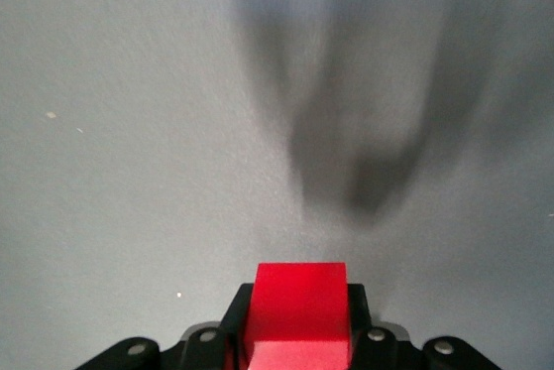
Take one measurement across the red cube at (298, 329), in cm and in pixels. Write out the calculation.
Physical size ≈ 3.6 cm
Endpoints: (243, 329), (351, 329)
Size in pixels = 351 − 243 = 108 px
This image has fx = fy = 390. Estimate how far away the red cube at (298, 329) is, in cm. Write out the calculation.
Depth = focal length × physical size ÷ size in pixels = 390 × 3.6 ÷ 108 = 13.0 cm
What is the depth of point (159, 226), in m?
0.204
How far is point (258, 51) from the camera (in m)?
0.141
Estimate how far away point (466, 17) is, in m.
0.127
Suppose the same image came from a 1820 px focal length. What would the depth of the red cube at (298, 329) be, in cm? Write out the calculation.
Depth = focal length × physical size ÷ size in pixels = 1820 × 3.6 ÷ 108 = 60.7 cm
